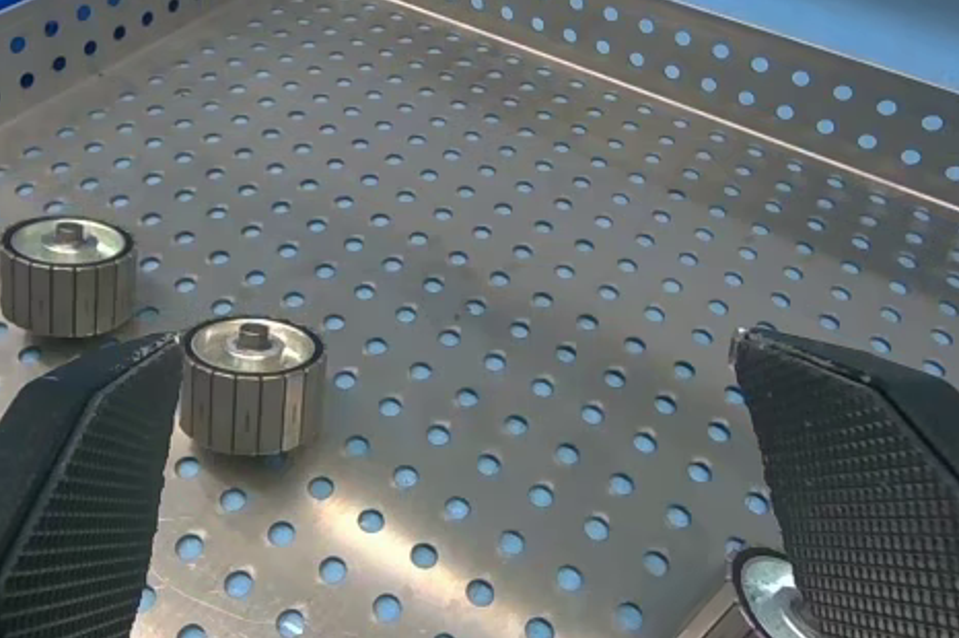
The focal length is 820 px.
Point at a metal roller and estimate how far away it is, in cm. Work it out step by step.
Position in the image: (252, 371)
Opposite edges: (253, 317), (253, 453)
Size in pixels = 453 - 317 = 136 px
Real size ≈ 3.6 cm
Depth = focal length · real size / size in pixels = 820 · 3.6 / 136 = 21.7 cm
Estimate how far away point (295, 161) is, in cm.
32.6
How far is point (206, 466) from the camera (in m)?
0.221
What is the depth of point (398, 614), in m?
0.196
